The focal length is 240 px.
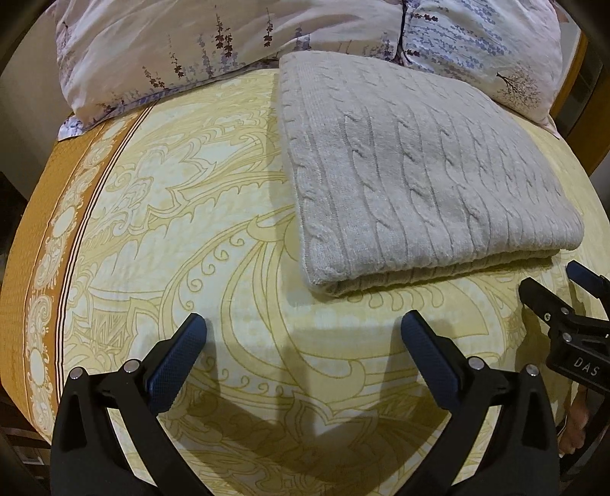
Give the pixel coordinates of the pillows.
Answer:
(229, 42)

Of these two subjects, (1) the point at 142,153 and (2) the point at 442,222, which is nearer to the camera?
(2) the point at 442,222

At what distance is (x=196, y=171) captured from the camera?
15.8 cm

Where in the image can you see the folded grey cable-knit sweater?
[419,183]

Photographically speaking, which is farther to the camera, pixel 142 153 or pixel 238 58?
pixel 238 58

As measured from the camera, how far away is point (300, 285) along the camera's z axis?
12.9cm

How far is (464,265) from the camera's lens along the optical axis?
0.430 ft

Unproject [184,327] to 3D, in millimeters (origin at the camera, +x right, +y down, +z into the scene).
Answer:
(-54, 35, 96)

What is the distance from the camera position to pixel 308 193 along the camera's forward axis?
0.400 feet

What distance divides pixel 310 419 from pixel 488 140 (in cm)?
22.5

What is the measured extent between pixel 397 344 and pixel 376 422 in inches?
1.82

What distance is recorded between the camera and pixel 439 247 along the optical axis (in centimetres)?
11.5

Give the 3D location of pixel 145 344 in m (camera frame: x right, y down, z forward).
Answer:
(-0.094, 0.055, 0.111)

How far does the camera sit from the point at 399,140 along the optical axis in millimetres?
125

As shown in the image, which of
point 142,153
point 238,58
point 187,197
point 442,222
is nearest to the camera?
point 442,222

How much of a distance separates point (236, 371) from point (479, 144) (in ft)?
0.716

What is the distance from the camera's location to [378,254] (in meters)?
0.113

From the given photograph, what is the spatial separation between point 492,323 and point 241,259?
0.564 ft

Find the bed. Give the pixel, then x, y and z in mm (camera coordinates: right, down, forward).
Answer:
(191,237), at (-70, -9, 138)

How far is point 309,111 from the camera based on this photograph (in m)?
0.135
